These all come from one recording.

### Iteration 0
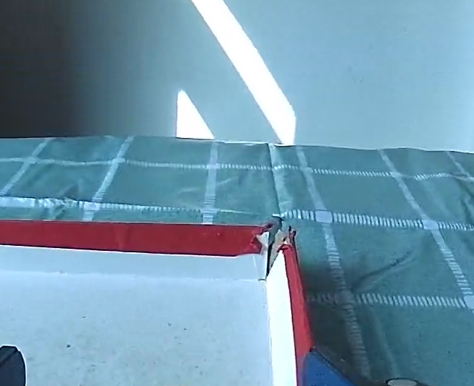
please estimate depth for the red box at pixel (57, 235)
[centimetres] Somewhere near 31.9 cm.
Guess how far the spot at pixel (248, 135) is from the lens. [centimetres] 107.7 cm or so.

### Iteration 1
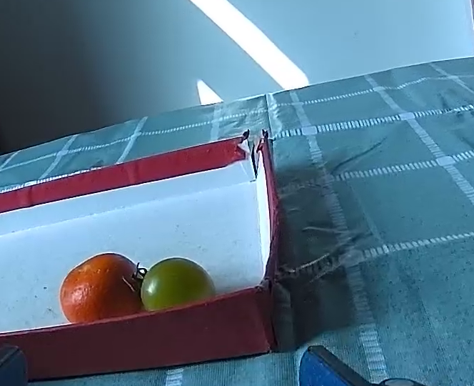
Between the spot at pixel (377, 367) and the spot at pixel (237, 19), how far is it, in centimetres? It's about 95.9 cm.
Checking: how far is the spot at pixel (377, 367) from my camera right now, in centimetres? It's 20.6 cm away.
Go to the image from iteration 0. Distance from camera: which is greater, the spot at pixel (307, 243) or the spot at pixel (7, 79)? The spot at pixel (7, 79) is the more distant one.

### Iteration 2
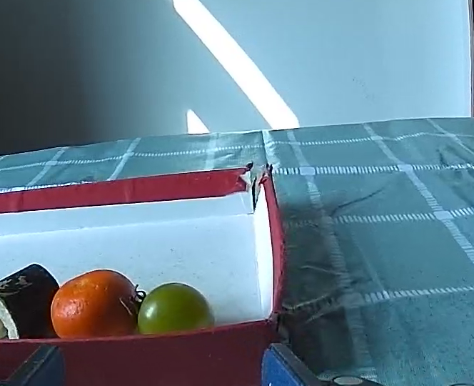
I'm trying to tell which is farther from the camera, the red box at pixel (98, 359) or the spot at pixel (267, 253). That's the spot at pixel (267, 253).
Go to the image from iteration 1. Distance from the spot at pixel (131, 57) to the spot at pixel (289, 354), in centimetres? My estimate is 104.8 cm.
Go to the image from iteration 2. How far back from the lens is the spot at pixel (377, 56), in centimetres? About 99.6 cm from the camera.
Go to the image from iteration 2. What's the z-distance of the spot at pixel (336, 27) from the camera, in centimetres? The camera is 100.1 cm from the spot at pixel (336, 27).
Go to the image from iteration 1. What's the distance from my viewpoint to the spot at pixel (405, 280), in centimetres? Depth: 25.2 cm.
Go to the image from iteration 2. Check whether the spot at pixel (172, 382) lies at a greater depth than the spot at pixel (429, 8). no
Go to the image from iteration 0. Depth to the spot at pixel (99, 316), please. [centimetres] Its depth is about 28.5 cm.
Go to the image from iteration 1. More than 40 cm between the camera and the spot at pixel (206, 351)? no
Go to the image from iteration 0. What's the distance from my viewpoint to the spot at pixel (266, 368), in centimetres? Looks like 25.8 cm.
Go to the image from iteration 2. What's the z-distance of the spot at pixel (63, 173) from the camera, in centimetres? It's roughly 53.4 cm from the lens.
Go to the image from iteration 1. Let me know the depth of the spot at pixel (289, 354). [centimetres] Roughly 22.4 cm from the viewpoint.
